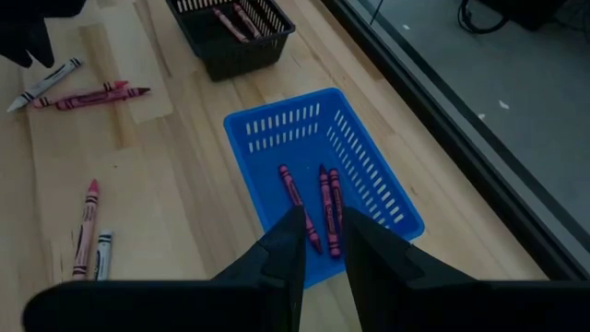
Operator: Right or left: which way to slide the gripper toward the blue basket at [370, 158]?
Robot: right
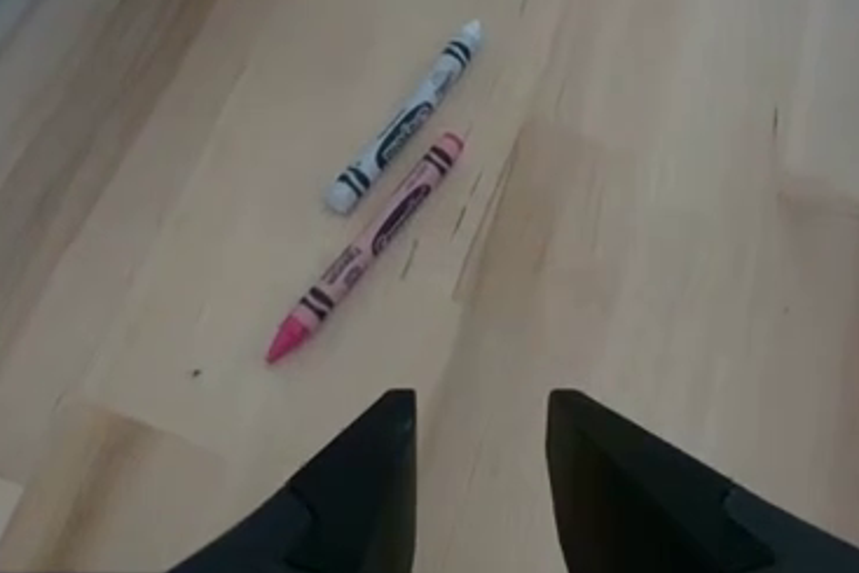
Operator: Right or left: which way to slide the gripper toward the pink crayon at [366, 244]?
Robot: left
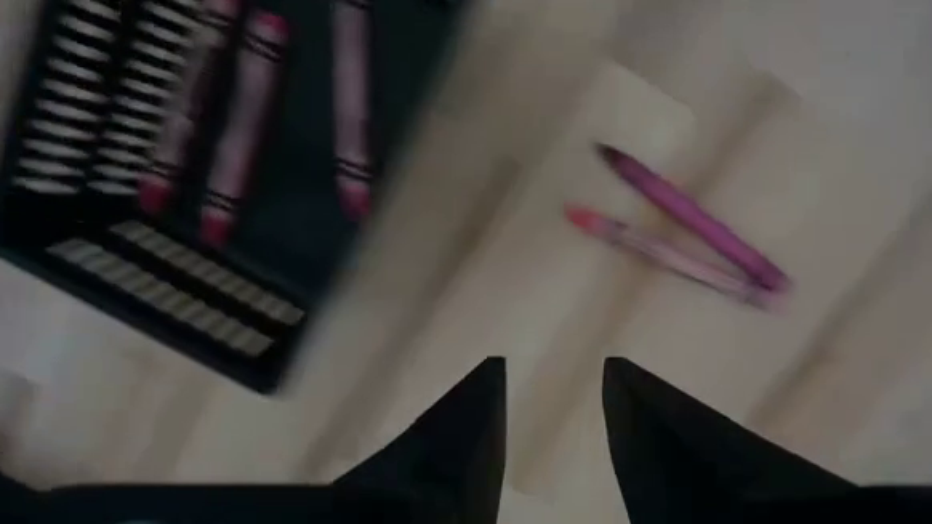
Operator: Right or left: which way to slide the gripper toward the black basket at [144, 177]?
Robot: left
